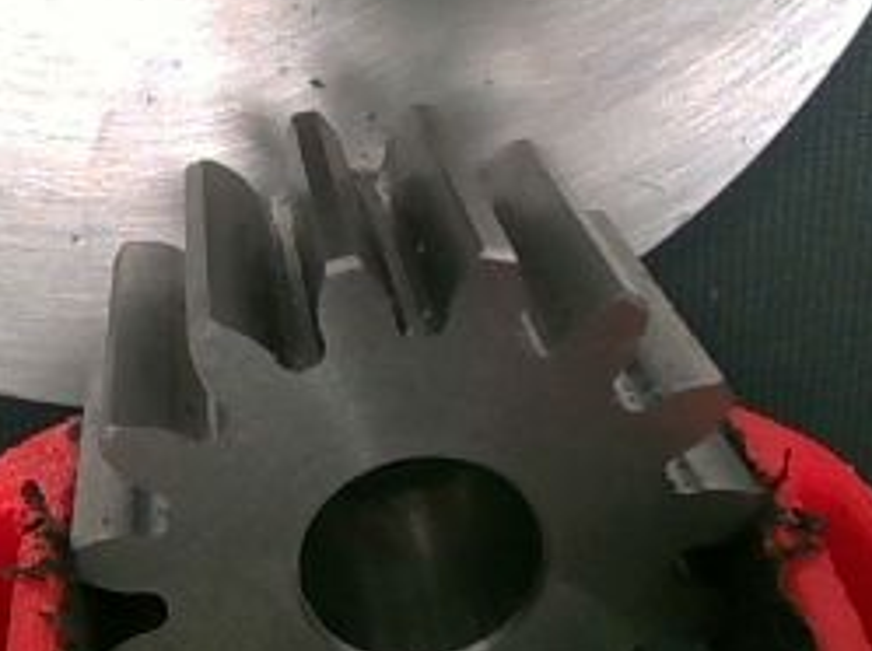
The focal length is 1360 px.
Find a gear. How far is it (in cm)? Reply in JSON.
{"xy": [351, 358], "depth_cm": 7.7}
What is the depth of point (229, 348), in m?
0.077
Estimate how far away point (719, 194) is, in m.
0.131
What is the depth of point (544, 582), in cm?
8.2
